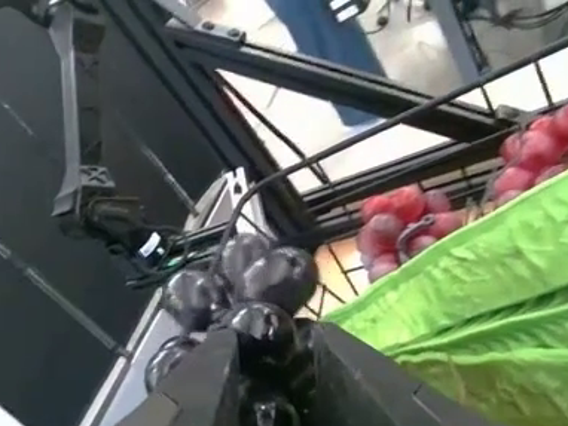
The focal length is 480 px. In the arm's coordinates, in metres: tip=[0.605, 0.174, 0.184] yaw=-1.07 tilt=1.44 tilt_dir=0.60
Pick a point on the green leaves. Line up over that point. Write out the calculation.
Green leaves: at (561, 297)
Spot straight below the gripper: (278, 347)
Error right in the image ≈ 0.062 m
Error up in the image ≈ 0.019 m
Image right, in the arm's axes = (cos(yaw), sin(yaw)) = (cos(-1.07), sin(-1.07)) = (0.480, -0.877)
Image up, in the arm's axes = (-sin(yaw), cos(yaw)) = (0.877, 0.480)
Move = error right × image right + error up × image up = 0.062 × (0.480, -0.877) + 0.019 × (0.877, 0.480) = (0.046, -0.045) m
Target = tip + move = (0.605, 0.174) + (0.046, -0.045) = (0.651, 0.129) m
Distance to move = √(0.046² + (-0.045)²) = 0.064 m
Lined up to begin with (within 0.02 m)? 0.064 ≥ 0.02, so no
